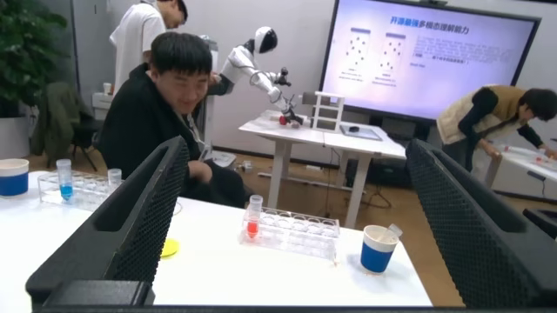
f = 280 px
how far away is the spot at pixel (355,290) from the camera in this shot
0.59m
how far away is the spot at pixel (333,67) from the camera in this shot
3.02m
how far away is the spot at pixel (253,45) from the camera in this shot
2.26m
